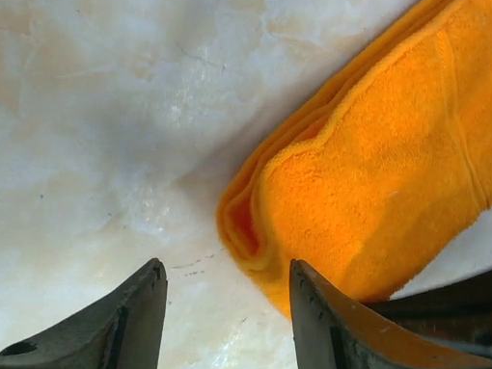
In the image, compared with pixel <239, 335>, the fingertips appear higher.
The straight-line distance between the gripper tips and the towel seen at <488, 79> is 0.15 m.
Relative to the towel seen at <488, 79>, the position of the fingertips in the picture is lower.
